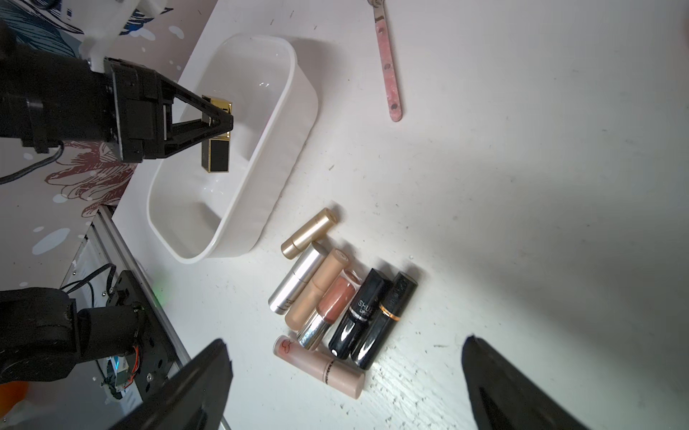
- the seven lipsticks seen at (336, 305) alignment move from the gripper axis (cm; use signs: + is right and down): [-1, 8]
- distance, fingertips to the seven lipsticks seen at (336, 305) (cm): 12
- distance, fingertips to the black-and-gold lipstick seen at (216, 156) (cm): 25
